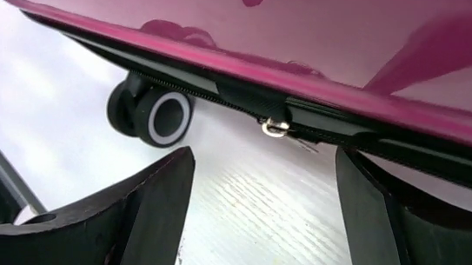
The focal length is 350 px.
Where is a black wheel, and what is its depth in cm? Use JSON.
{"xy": [163, 111], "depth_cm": 29.9}
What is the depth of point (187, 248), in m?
0.284
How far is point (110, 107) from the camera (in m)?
0.284
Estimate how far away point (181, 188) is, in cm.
12.9
